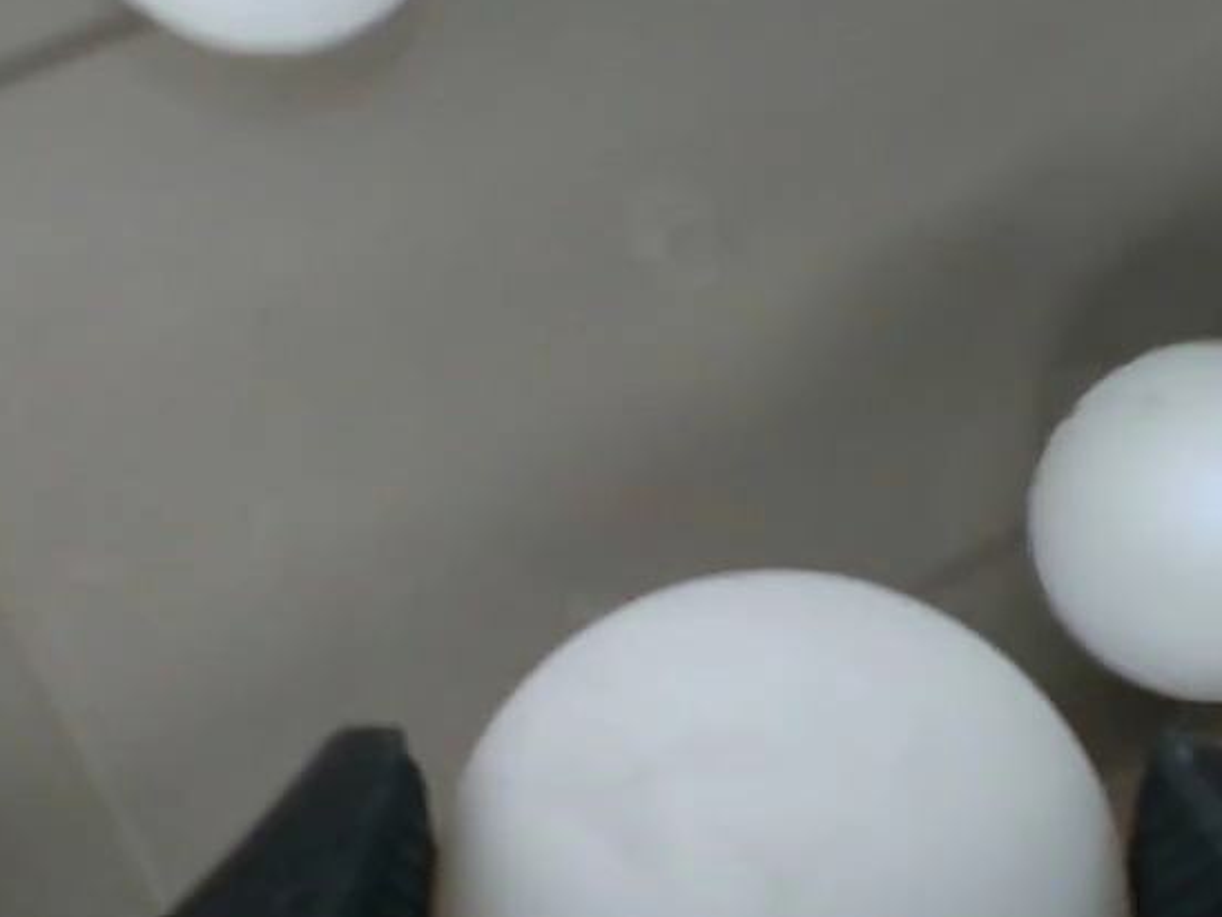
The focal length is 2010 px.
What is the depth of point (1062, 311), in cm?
24.2
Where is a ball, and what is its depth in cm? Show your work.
Position in the image: (783, 900)
Endpoints: (442, 869), (1120, 869)
Size in the image = 1120 - 442 = 678 px
Real size: about 3.6 cm
Distance from the camera = focal length * real size / size in the image = 2010 * 3.6 / 678 = 10.7 cm
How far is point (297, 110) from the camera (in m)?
0.223
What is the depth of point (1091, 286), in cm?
24.3
